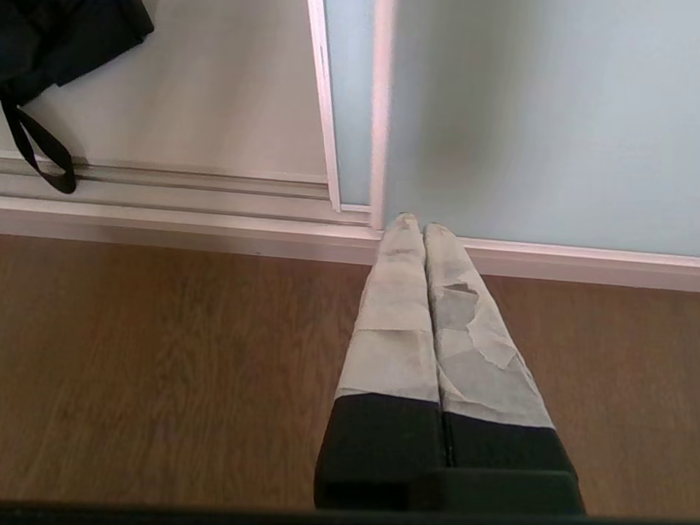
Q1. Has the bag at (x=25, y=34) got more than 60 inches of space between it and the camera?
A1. no

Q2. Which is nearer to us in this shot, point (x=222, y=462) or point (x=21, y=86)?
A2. point (x=222, y=462)

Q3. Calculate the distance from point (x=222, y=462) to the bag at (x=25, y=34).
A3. 26.9 inches

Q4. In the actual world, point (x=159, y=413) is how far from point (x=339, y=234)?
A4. 13.6 inches

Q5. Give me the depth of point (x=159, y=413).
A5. 26.4 inches

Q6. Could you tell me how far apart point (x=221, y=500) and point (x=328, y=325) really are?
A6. 10.4 inches

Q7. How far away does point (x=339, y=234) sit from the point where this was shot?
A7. 27.5 inches

